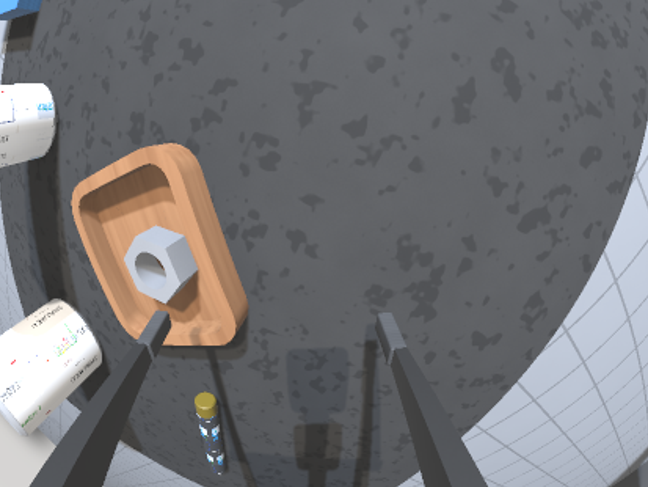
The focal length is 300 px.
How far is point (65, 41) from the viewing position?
0.11 metres

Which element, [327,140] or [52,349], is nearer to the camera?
[327,140]

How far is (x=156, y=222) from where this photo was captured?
138mm

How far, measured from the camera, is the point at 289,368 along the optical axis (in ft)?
0.53

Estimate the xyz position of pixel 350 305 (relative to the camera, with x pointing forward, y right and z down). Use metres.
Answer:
(0.140, 0.013, 0.029)

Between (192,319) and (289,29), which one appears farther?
(192,319)

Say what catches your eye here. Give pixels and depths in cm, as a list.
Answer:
- marker (211, 431): 18.6 cm
- tray (152, 208): 13.5 cm
- nut (149, 267): 14.0 cm

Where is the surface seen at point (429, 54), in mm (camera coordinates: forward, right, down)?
(95, 42, -72)

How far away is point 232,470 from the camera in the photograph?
0.24 m

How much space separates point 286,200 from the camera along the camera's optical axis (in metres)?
0.13

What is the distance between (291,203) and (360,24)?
8.0cm

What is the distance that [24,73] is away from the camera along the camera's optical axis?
117mm

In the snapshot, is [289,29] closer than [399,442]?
Yes

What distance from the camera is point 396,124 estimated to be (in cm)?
10.8

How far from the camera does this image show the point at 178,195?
4.52 inches

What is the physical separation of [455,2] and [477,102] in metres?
0.04

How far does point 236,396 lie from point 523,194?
8.08 inches

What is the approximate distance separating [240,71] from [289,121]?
0.102ft
